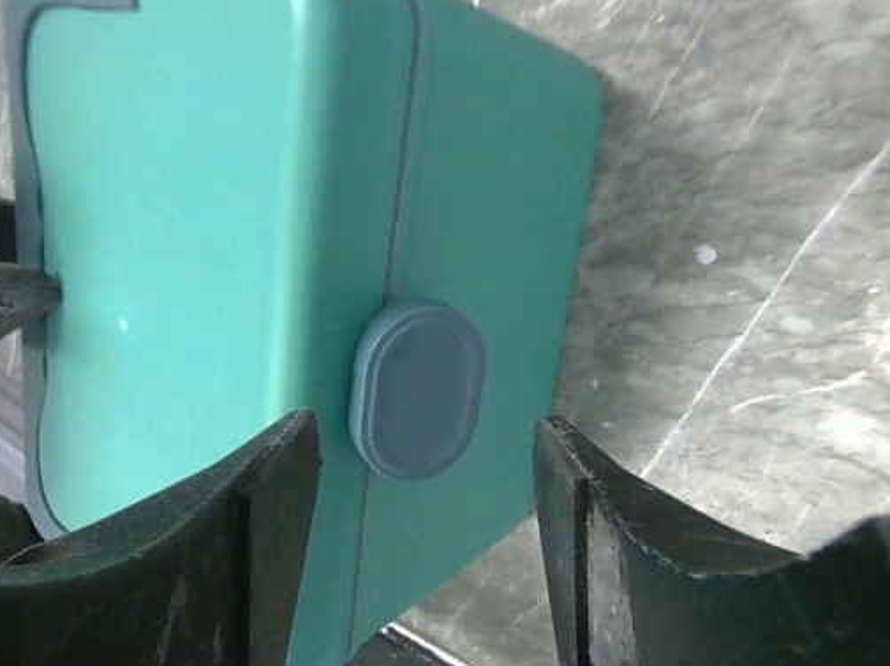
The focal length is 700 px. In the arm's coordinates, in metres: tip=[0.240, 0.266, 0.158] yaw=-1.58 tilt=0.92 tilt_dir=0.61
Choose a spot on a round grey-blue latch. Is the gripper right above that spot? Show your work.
Round grey-blue latch: at (422, 353)
Spot straight below the gripper: (677, 337)
Error right in the image ~ -0.025 m
Error up in the image ~ 0.008 m, ignoring height (the point only appears below the landing spot because of the viewpoint)
Image right, in the arm's axes = (cos(yaw), sin(yaw)) = (cos(-1.58), sin(-1.58)) = (-0.009, -1.000)
Image up, in the arm's axes = (-sin(yaw), cos(yaw)) = (1.000, -0.009)
Move = error right * image right + error up * image up = -0.025 * (-0.009, -1.000) + 0.008 * (1.000, -0.009) = (0.008, 0.025) m
Goal = tip + move = (0.240, 0.266) + (0.008, 0.025) = (0.248, 0.291) m
Distance to move = sqrt(0.008**2 + 0.025**2) = 0.026 m
Lined up (within 0.02 m)? 0.026 >= 0.02, so no
